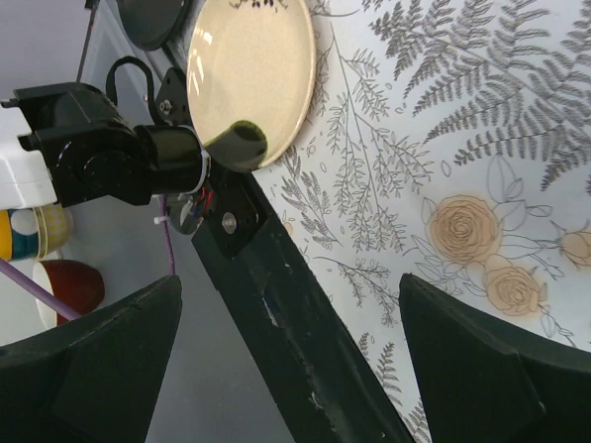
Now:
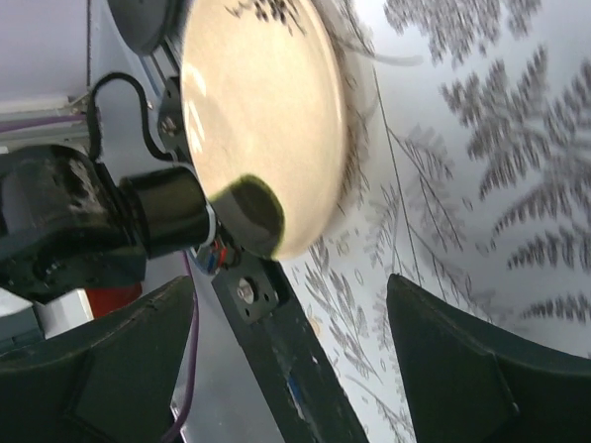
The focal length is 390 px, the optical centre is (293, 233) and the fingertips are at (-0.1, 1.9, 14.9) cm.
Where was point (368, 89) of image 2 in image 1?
[327, 36]
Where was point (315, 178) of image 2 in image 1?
[292, 104]
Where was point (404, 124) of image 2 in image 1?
[350, 51]
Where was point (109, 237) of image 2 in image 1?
[135, 148]
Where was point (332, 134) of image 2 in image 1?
[304, 68]
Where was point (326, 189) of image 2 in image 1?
[299, 109]
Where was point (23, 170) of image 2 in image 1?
[77, 92]
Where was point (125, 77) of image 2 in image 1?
[135, 62]
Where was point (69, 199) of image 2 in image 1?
[113, 114]
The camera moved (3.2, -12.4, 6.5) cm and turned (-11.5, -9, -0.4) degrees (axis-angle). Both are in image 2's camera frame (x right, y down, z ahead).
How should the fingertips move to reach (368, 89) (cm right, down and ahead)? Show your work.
Match in image 1: (327, 36)
Lens distortion: small
Corrected for the turn = (327, 36) rotated by (11.5, 9, 0.4) degrees = (402, -83)
Shift in y = -83 - 89 = -172 px
Pixels from centre = -83 - 233 = -316 px
Depth = (focal length * move down - pixels from centre * move ahead) / shift = (390 * (-12.4) - (-316) * 6.5) / (-172) = (-4836 - (-2054)) / (-172) = -2782 / (-172) = 16.2 cm
Right of the camera = (x - centre x) * depth / focal length = (368 - 293) * 16.2 / 390 = 3.1 cm
Down from the camera = (y - centre y) * depth / focal length = (89 - 233) * 16.2 / 390 = -6.0 cm
From the fingertips = (right, down, depth) - fingertips = (3.1, -6.0, 16.2) - (-0.1, 1.9, 14.9) = (3.2, -7.9, 1.3) cm
Between the fingers? no
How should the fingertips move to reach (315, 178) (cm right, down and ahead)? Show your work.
Match in image 1: (292, 104)
Lens distortion: small
Corrected for the turn = (292, 104) rotated by (11.5, 9, 0.4) degrees = (358, 7)
Shift in y = 7 - 178 = -171 px
Pixels from centre = 7 - 233 = -226 px
Depth = (focal length * move down - pixels from centre * move ahead) / shift = (390 * (-12.4) - (-226) * 6.5) / (-171) = (-4836 - (-1469)) / (-171) = -3367 / (-171) = 19.7 cm
Right of the camera = (x - centre x) * depth / focal length = (315 - 293) * 19.7 / 390 = 1.1 cm
Down from the camera = (y - centre y) * depth / focal length = (178 - 233) * 19.7 / 390 = -2.8 cm
From the fingertips = (right, down, depth) - fingertips = (1.1, -2.8, 19.7) - (-0.1, 1.9, 14.9) = (1.2, -4.7, 4.8) cm
Between the fingers? no
